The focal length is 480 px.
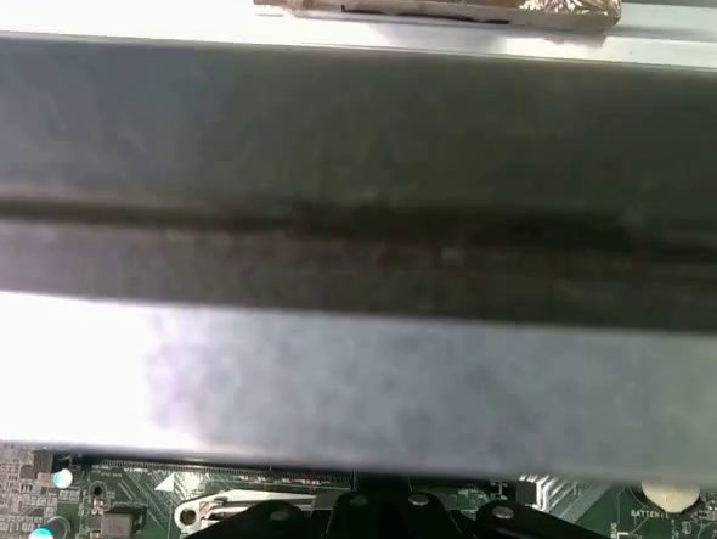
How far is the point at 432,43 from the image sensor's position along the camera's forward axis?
214 millimetres

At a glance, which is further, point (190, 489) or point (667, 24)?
point (667, 24)

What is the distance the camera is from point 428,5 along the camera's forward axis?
21.0 cm

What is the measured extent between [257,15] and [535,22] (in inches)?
4.80

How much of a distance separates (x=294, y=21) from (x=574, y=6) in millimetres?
120

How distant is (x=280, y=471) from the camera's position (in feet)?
0.525

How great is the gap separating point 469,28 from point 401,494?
0.192m

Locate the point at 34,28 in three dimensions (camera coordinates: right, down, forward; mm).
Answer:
(-142, -106, 209)

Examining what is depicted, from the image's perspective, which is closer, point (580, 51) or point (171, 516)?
point (171, 516)

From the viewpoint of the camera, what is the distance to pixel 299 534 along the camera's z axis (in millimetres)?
135

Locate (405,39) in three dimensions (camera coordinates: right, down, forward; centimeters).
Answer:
(2.0, -10.1, 21.4)

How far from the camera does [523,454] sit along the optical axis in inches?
5.96

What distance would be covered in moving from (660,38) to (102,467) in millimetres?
285

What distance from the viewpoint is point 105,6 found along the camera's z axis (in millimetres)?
211

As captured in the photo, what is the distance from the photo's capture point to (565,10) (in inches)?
8.23

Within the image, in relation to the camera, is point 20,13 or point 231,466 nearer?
point 231,466

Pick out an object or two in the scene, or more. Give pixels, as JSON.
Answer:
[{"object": "case wall", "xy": [350, 168]}]

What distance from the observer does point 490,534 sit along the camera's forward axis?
0.138m
